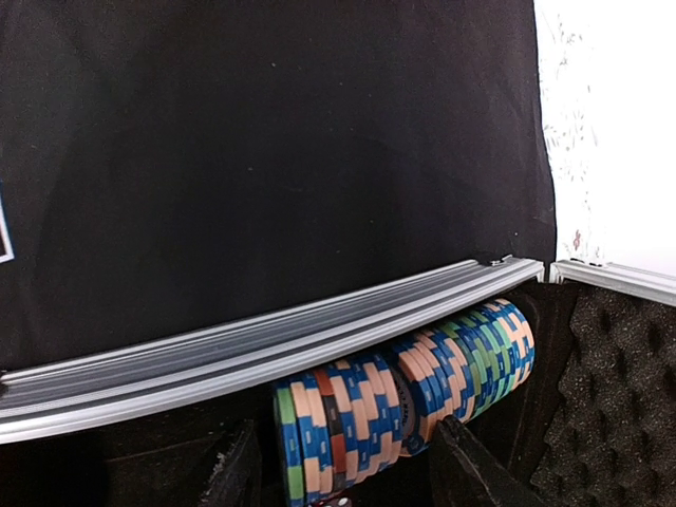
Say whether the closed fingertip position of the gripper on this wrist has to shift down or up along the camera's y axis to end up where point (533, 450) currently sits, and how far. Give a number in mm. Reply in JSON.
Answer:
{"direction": "down", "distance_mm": 53}

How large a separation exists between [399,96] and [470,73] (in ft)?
0.153

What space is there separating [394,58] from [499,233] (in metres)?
0.096

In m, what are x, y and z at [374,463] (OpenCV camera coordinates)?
(0.009, 0.054, 0.081)

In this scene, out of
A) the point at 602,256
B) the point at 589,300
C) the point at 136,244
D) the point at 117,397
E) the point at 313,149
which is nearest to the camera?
the point at 117,397

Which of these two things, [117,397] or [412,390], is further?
[412,390]

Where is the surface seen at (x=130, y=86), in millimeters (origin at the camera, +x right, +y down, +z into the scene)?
(-55, -43, 76)

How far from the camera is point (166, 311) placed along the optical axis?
0.091 metres

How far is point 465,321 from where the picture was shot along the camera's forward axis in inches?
4.29

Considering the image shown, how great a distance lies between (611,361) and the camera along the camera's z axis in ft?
0.402

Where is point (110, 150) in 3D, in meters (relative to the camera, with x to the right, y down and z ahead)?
(-0.059, -0.026, 0.077)

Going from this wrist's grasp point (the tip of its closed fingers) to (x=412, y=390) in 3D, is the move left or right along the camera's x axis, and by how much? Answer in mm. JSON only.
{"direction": "right", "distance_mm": 18}

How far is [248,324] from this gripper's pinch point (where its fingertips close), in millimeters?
42

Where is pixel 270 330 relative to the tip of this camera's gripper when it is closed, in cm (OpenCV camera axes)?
(-2.0, -3.1, 0.1)

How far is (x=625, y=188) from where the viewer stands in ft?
0.791

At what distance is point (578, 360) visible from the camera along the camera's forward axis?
138mm

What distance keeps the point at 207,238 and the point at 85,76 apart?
0.057m

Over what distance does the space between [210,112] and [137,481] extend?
0.114m

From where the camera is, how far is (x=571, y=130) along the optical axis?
0.671 ft

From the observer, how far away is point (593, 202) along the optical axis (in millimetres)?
240

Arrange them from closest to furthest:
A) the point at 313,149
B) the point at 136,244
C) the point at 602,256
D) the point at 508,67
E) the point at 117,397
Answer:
the point at 117,397, the point at 136,244, the point at 313,149, the point at 508,67, the point at 602,256

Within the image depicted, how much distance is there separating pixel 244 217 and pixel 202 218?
0.040 feet

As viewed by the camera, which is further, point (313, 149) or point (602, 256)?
point (602, 256)

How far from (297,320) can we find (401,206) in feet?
0.187

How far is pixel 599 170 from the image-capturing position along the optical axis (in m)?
0.243

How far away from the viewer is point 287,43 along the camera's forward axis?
0.316 feet

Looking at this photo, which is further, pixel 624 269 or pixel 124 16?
pixel 624 269
